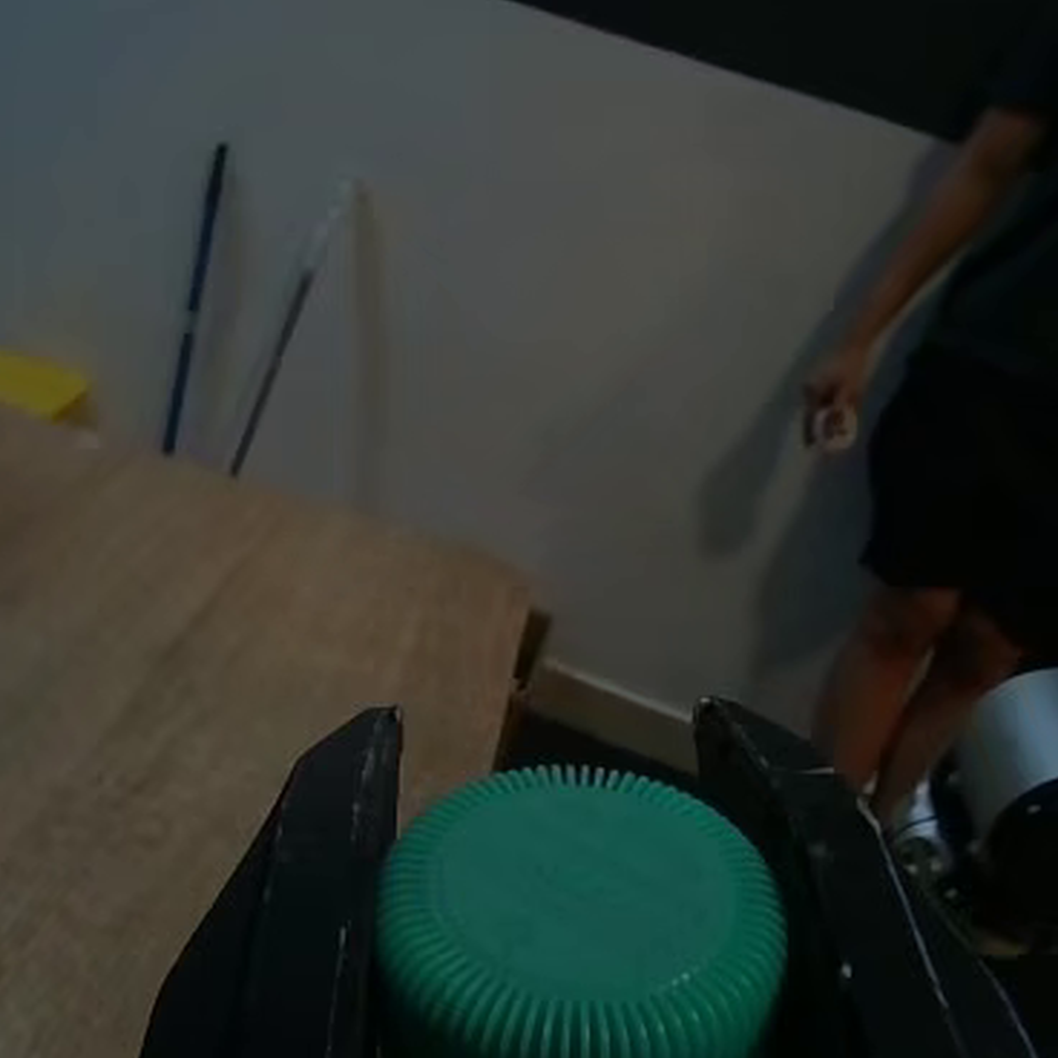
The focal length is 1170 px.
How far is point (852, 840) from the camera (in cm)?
8.1
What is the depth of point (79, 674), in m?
0.453
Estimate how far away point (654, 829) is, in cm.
8.1
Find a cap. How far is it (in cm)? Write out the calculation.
Position in the image: (582, 961)
Edge pixels: (380, 973), (776, 999)
Span in the image = sqrt((776 - 380)^2 + (999 - 973)^2) = 397 px
Real span: about 2.5 cm
Distance = focal length * real span / span in the image = 1170 * 2.5 / 397 = 7.4 cm
